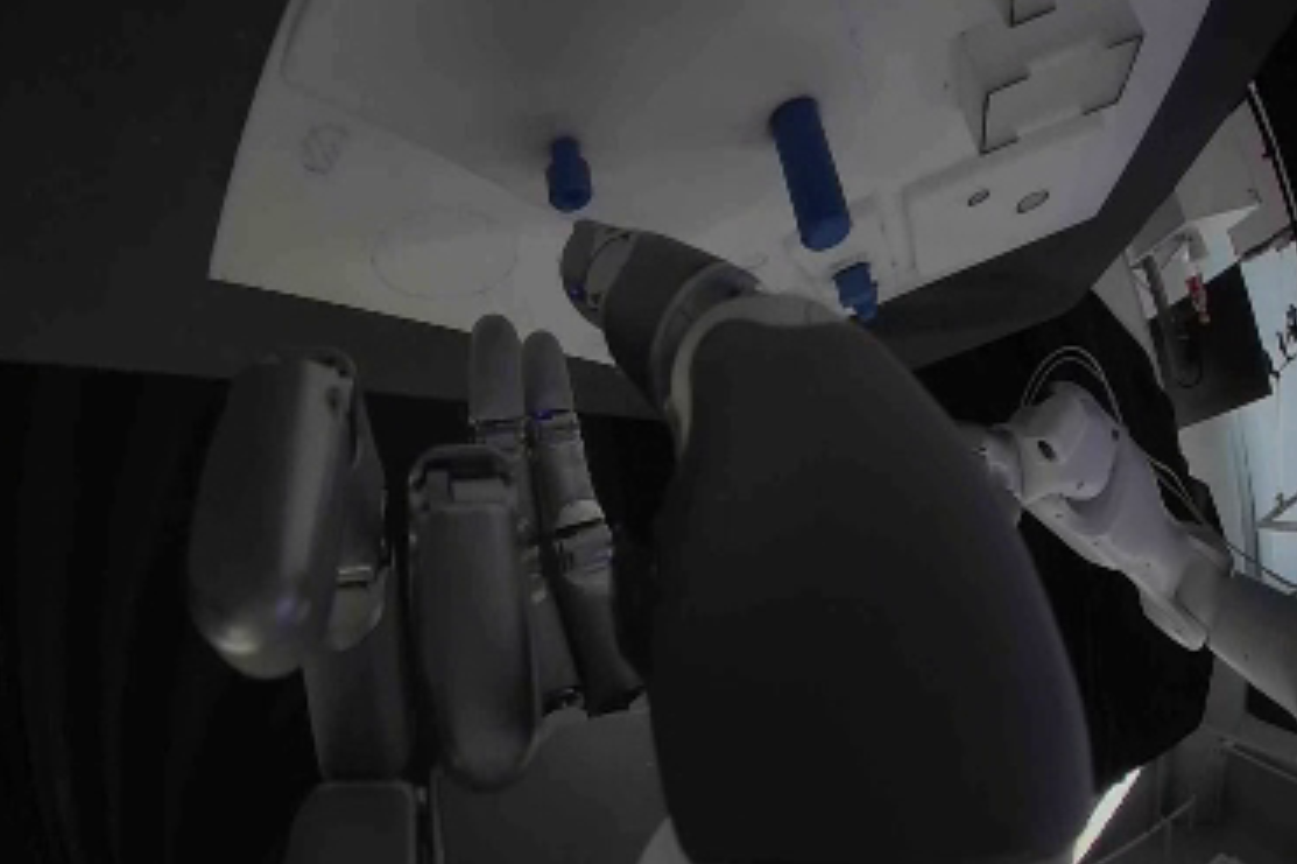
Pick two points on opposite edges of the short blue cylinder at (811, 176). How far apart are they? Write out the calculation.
True size ≈ 3.8 cm
Opposite edges: (791, 99), (829, 245)
Size in pixels = √((829 - 791)² + (245 - 99)²) = 151 px
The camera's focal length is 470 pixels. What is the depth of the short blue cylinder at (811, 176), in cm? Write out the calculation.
Depth = focal length · true size / size in pixels = 470 · 3.8 / 151 = 11.8 cm
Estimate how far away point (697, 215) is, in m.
0.176
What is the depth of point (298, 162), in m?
0.107
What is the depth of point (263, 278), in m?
0.144
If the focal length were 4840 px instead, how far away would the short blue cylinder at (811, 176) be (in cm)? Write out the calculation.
Depth = focal length · true size / size in pixels = 4840 · 3.8 / 151 = 121.8 cm
